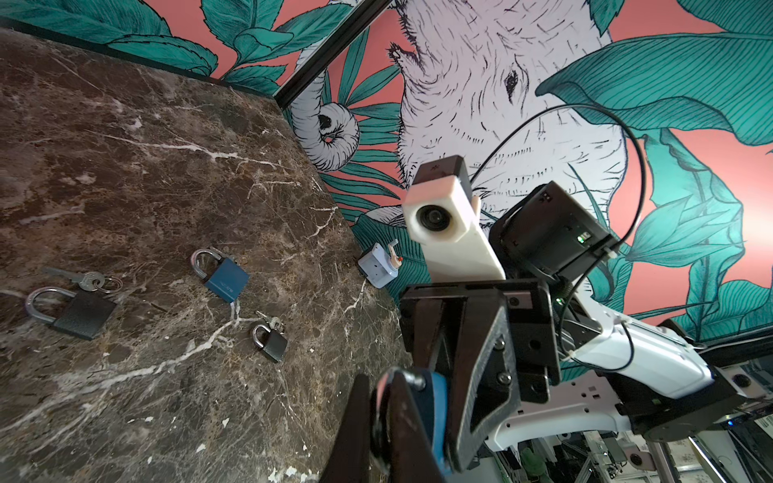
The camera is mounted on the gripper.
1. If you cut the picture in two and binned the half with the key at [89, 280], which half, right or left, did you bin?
Left.
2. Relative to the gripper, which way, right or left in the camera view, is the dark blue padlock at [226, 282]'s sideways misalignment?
Left.
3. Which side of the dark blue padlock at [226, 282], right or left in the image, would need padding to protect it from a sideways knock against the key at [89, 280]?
Left.
